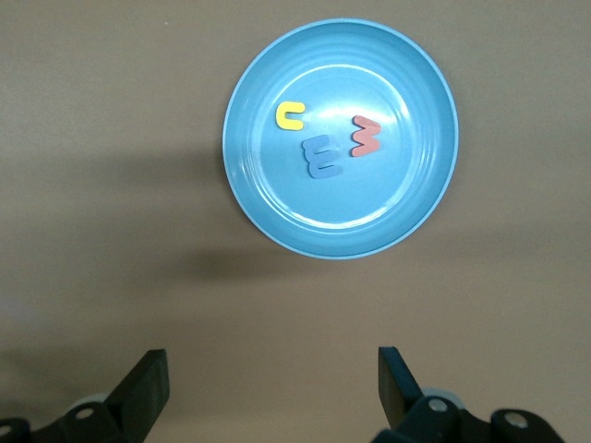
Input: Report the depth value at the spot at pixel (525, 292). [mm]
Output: 361 mm
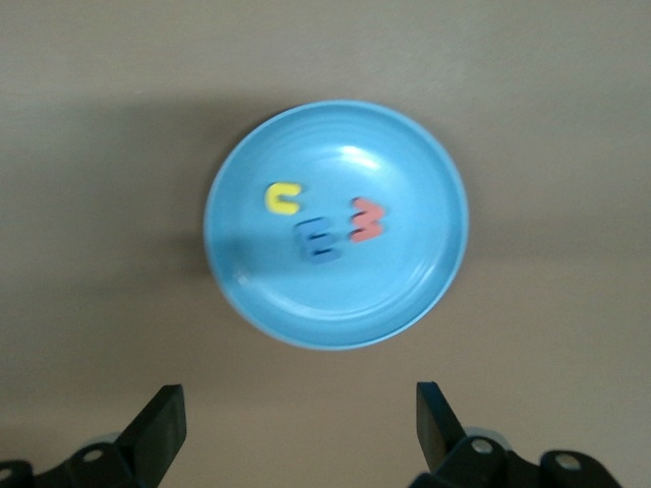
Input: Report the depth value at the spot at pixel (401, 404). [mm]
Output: 386 mm
